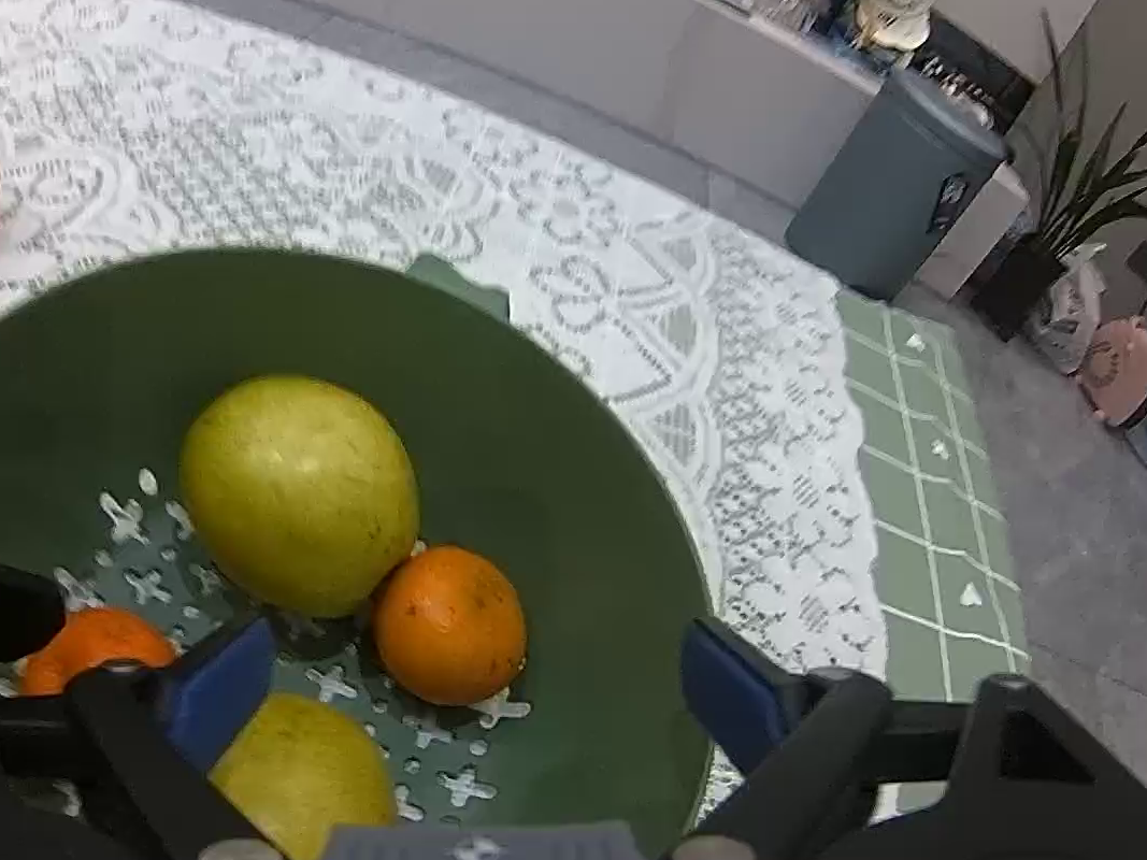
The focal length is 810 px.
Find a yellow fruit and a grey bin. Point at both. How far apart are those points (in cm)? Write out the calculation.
Yellow fruit: pixel (297, 476), depth ≈ 20.0 cm
Grey bin: pixel (918, 157), depth ≈ 112.2 cm
Gap in the image plane ≈ 89.7 cm
Depth gap = 112.2 - 20.0 = 92.2 cm
Distance = √(gap in the image plane² + depth gap²) = √(89.7² + 92.2²) = 128.6 cm
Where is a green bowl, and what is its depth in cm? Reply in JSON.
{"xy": [94, 380], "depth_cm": 20.2}
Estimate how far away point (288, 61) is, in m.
0.445
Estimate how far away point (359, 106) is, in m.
0.433
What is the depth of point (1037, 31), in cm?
126.2
